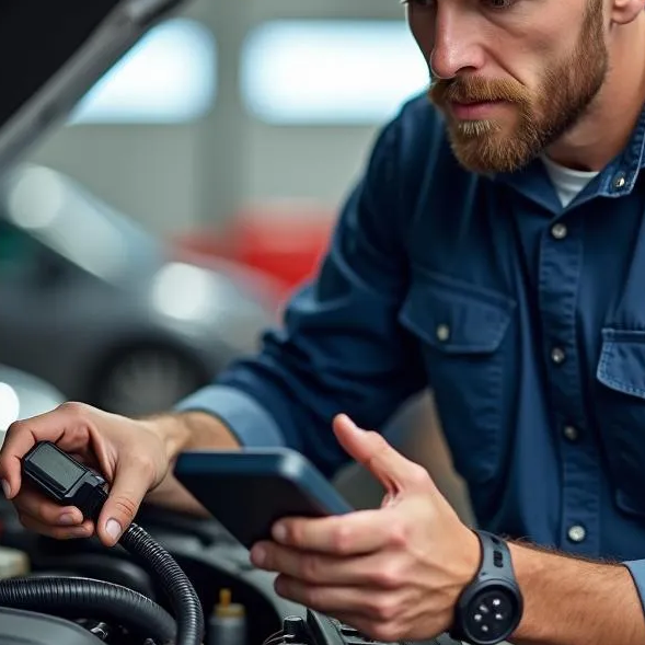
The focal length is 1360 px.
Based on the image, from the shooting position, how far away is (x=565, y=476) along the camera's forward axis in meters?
1.45

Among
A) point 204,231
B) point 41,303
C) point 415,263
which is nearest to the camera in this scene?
point 415,263

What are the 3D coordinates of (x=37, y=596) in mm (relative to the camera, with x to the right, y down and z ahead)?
(-249, 239, 1206)

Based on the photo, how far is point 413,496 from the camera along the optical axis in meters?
1.05

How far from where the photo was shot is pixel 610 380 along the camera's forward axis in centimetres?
138

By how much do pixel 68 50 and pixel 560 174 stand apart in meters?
0.60

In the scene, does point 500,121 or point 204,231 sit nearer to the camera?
point 500,121

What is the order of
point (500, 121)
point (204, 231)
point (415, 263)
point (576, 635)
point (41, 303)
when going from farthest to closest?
point (204, 231) → point (41, 303) → point (415, 263) → point (500, 121) → point (576, 635)

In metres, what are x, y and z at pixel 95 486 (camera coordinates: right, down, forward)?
(-0.21, 0.15, 1.26)

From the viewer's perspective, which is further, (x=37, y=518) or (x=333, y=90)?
(x=333, y=90)

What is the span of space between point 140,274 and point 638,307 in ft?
15.8

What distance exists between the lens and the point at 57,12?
5.08 ft

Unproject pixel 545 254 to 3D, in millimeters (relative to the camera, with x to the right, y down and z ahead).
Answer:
(243, -74, 1476)

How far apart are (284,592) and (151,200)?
10.5 m

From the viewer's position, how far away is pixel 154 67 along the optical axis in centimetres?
1118

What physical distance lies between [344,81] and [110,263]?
552 centimetres

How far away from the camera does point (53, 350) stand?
19.6 feet

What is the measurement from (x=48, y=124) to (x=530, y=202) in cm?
66

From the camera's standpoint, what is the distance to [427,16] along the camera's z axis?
1384mm

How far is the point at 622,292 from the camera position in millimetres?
1406

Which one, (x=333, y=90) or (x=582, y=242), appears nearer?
(x=582, y=242)

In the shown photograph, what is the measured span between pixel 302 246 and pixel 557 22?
7719mm

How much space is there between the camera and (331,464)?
174cm
